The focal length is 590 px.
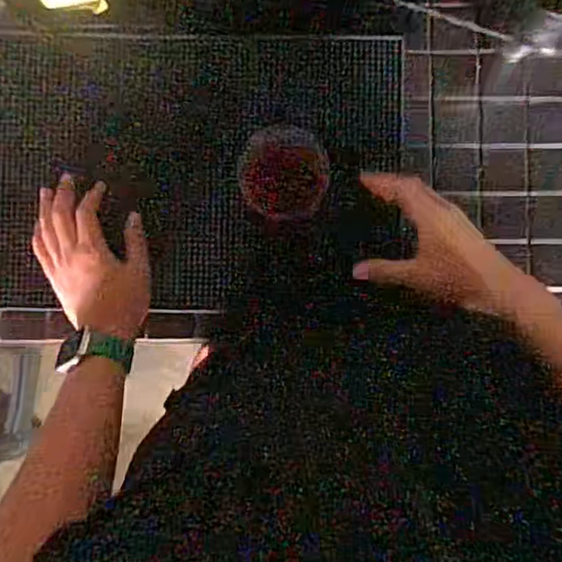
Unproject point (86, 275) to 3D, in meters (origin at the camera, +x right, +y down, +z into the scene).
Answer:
(-0.184, -0.007, 0.576)

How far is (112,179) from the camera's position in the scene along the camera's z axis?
59.0 centimetres

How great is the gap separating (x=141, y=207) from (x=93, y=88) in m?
0.123

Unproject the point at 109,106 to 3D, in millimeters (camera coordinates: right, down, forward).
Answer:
(-169, -175, 586)

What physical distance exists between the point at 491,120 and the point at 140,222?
1.264ft

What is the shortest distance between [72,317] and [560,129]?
53.8cm

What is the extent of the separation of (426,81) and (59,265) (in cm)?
42.1

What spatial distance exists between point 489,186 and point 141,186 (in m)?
0.367

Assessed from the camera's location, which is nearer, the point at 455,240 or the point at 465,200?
the point at 455,240

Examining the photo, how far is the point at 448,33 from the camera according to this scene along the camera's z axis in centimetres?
60.5

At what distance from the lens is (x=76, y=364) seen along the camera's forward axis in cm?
54.7

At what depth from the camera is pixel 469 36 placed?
60.5 centimetres

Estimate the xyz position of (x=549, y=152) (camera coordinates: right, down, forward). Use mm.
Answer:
(287, -138, 610)

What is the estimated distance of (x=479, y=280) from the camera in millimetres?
499

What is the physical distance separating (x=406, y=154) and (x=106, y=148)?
30.6 cm

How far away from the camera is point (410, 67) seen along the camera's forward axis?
61.3 cm

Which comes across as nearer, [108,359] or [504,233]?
[108,359]

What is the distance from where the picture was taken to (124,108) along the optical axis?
1.930 feet

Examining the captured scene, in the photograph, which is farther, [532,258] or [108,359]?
[532,258]

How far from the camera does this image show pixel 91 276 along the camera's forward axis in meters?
0.576

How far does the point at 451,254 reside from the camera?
0.515 metres
